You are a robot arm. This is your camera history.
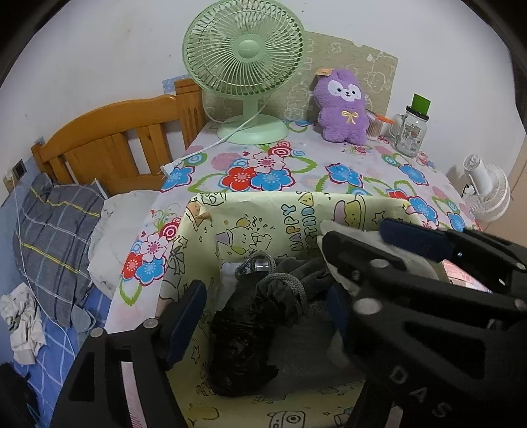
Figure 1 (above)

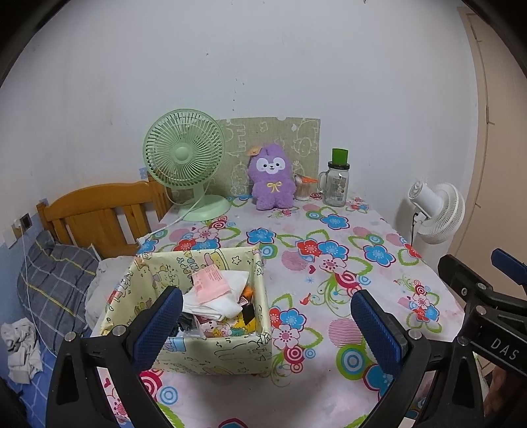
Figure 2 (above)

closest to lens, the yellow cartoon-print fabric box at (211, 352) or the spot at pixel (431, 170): The yellow cartoon-print fabric box at (211, 352)
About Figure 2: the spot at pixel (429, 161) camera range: 70.0 centimetres
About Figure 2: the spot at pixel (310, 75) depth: 53.5 centimetres
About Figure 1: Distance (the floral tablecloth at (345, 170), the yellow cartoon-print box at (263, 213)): 27.1 centimetres
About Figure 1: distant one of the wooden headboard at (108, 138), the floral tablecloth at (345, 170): The wooden headboard
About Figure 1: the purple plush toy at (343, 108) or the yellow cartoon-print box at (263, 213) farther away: The purple plush toy
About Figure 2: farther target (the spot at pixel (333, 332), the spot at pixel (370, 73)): The spot at pixel (370, 73)
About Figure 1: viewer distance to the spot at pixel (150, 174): 63.6 centimetres
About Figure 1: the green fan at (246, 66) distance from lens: 25.1 centimetres
